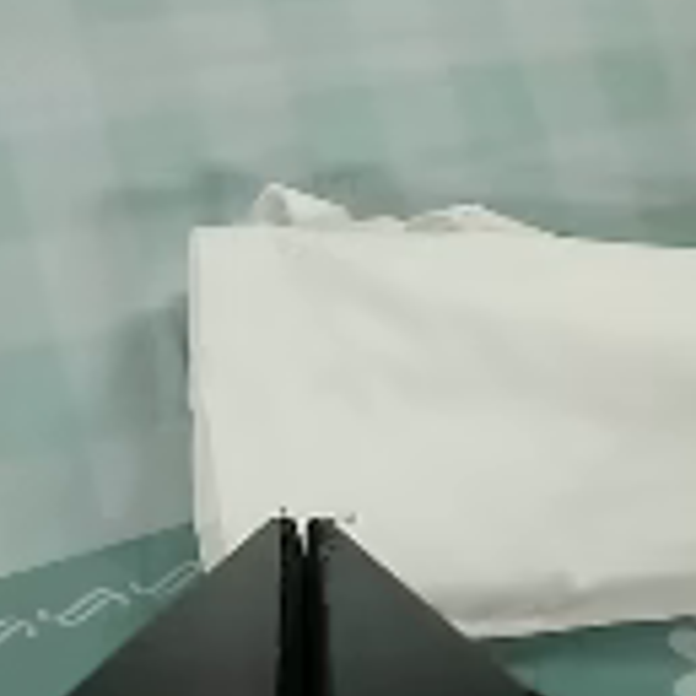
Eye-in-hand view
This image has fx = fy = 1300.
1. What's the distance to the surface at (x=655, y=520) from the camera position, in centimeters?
49.4 centimeters.
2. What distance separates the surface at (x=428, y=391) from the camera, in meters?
0.467 meters.
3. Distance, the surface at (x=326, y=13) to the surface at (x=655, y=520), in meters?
0.242 meters.
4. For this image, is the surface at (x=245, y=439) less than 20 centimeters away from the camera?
No.
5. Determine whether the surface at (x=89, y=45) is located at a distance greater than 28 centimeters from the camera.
Yes.
